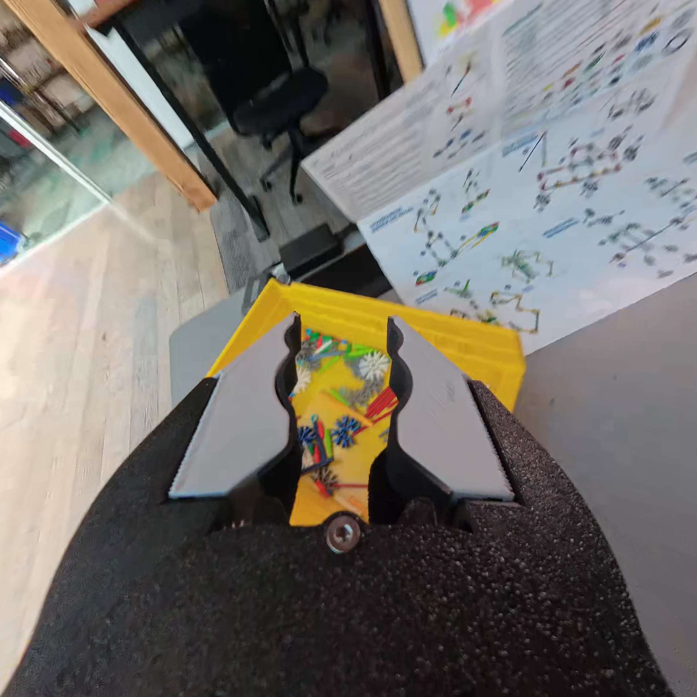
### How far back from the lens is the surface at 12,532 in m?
1.405 m

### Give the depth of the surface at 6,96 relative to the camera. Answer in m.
3.737 m

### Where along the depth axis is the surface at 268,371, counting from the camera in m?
0.097 m

